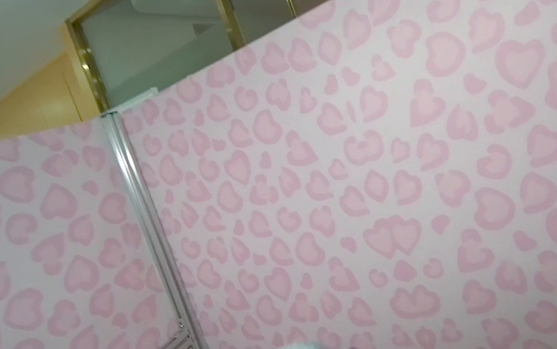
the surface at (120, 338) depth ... 1005 millimetres
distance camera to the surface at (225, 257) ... 1032 millimetres
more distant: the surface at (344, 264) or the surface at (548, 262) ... The surface at (344, 264)
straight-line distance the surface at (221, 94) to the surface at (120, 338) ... 558 millimetres
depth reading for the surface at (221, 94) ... 917 millimetres
